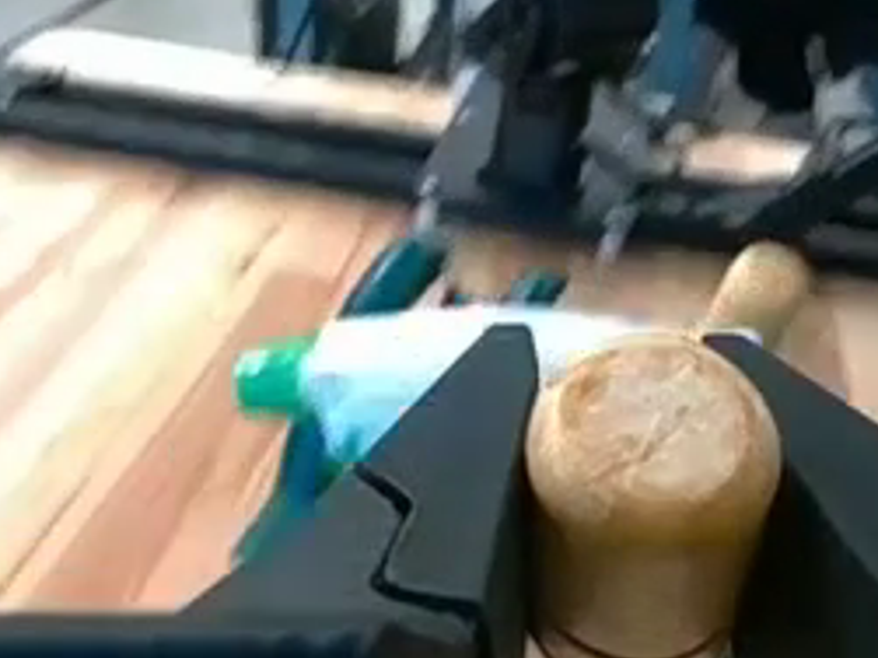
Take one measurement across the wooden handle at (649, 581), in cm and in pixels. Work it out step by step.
Actual span ≈ 1.5 cm
Edges: (536, 581), (739, 581)
Apparent span = 739 − 536 = 203 px
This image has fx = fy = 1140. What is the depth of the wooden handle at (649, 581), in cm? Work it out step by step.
Depth = focal length × actual span / apparent span = 1140 × 1.5 / 203 = 8.4 cm
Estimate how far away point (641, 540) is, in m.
0.079
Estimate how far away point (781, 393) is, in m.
0.090
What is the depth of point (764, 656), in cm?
9.0
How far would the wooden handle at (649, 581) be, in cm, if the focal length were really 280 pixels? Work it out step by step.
Depth = focal length × actual span / apparent span = 280 × 1.5 / 203 = 2.1 cm
